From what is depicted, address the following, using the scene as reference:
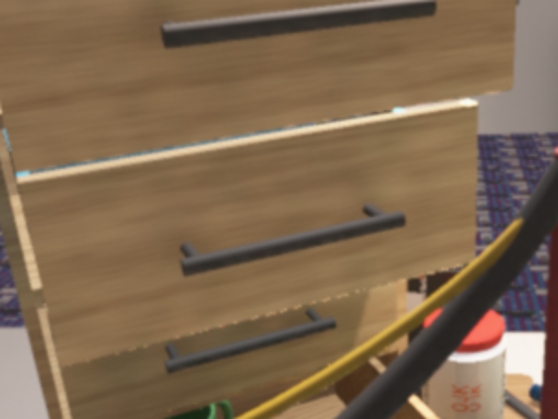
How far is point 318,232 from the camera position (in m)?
0.482

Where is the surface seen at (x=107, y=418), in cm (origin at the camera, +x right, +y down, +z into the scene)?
(-14.3, 17.4, 64.3)

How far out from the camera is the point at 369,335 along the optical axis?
2.352ft

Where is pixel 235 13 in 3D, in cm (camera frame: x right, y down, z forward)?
(-2.2, -10.3, 41.9)

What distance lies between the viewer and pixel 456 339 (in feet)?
0.824

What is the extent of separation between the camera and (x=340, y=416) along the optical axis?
0.249 metres

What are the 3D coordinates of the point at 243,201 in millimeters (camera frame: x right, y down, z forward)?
(-22, -5, 493)

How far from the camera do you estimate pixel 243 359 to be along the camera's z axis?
0.674 meters

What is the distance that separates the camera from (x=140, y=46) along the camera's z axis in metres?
0.407

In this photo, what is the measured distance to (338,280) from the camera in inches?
21.11

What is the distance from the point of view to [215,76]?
0.425 m

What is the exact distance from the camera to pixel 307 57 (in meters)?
0.441
